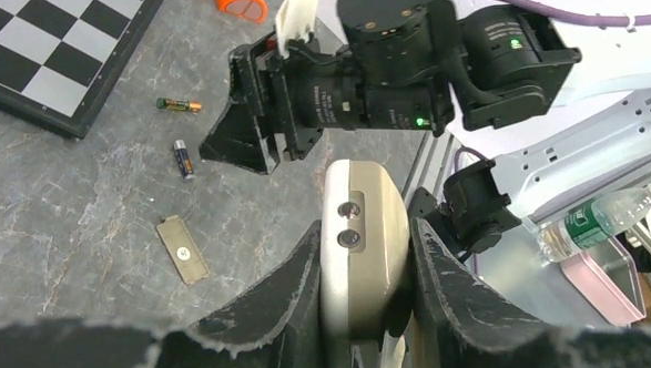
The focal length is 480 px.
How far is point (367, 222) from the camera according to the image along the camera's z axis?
0.111 meters

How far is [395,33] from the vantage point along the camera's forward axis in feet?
0.883

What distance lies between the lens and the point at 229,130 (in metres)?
0.392

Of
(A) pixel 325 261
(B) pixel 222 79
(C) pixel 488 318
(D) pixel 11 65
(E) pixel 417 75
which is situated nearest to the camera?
(C) pixel 488 318

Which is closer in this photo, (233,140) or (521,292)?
(233,140)

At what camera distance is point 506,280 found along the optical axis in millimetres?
711

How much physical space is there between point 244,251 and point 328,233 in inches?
14.10

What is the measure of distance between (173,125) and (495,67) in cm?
31.3

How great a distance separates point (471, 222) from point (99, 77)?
1.271 feet

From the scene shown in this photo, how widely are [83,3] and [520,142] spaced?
684 mm

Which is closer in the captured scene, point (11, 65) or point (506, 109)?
point (506, 109)

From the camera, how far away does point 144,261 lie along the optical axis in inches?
15.65

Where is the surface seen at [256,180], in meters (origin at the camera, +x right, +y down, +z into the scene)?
(-0.070, -0.005, 0.513)

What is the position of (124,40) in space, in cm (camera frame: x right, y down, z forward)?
(-18.9, -13.7, 47.2)

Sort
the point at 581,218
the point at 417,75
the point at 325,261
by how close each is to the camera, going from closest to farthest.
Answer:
the point at 325,261, the point at 417,75, the point at 581,218

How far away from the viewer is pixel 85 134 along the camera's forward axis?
0.398 metres

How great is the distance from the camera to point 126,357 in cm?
3.4

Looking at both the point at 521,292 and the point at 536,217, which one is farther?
the point at 536,217

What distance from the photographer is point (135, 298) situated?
37.7 cm

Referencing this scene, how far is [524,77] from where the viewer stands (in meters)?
0.311

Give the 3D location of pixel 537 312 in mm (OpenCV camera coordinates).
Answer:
(331, 200, 721)

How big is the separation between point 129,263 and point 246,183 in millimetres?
147

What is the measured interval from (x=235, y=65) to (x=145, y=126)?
159mm
